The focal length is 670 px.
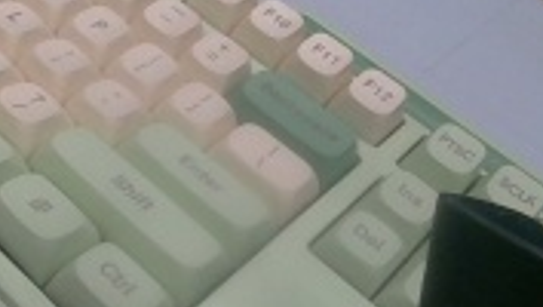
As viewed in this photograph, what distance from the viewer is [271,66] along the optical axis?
0.21 m

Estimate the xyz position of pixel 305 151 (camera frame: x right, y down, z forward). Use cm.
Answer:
(0.8, 0.0, 17.9)

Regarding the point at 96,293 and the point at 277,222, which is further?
the point at 277,222

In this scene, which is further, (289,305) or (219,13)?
(219,13)

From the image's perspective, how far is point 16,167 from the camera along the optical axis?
14.2 cm

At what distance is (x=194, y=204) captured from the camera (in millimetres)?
154

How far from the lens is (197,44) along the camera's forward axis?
0.630 ft

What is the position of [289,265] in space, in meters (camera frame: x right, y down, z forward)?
(0.004, 0.026, 0.158)

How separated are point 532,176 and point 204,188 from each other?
10.8cm

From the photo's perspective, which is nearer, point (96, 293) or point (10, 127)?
point (96, 293)

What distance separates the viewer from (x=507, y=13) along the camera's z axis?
0.38m

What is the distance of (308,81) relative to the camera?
0.663ft

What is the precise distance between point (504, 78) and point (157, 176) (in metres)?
0.22

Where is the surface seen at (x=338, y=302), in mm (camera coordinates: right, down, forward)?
(15, 34, 155)

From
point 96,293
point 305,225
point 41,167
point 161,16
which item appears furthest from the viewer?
point 161,16

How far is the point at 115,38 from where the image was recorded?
0.18 m

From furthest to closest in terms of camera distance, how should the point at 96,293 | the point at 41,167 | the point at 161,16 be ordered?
the point at 161,16 > the point at 41,167 > the point at 96,293

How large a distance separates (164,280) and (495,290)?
0.237ft

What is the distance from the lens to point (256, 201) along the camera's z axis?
0.16m

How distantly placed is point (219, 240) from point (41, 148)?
47 mm

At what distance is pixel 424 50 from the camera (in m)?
0.32

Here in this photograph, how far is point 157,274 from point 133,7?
3.56 inches

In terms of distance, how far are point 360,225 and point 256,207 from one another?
2.7 centimetres
